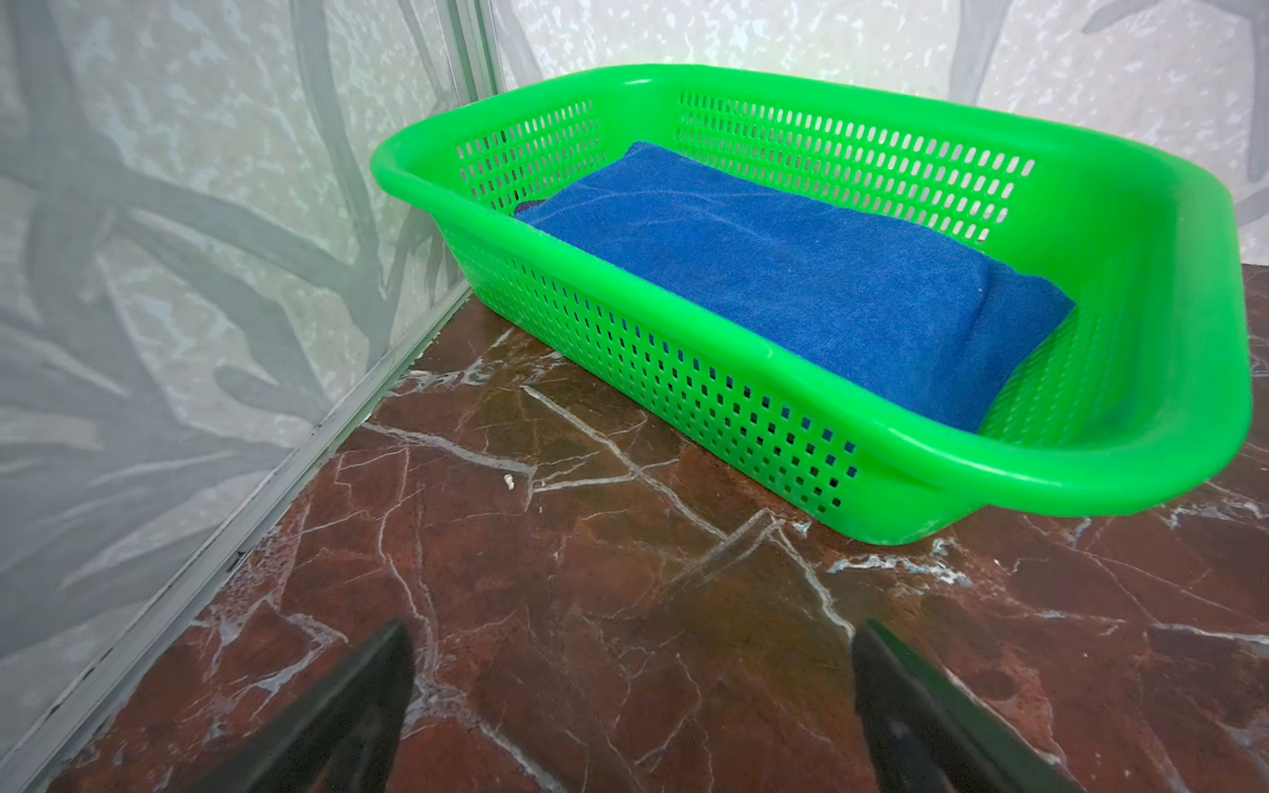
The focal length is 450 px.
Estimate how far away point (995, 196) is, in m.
0.263
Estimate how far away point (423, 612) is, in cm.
18.0
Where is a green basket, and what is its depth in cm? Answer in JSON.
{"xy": [1121, 414], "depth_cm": 12.3}
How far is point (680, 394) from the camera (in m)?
0.196
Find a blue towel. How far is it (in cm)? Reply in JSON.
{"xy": [861, 290], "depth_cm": 21.6}
